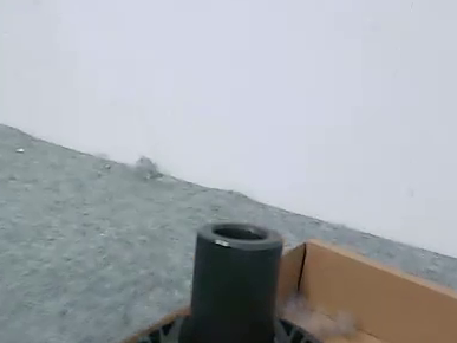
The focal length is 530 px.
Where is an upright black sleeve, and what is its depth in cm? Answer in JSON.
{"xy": [235, 292], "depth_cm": 10.7}
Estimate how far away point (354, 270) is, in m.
0.29
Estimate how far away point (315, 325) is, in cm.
30.0
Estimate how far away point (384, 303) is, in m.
0.29
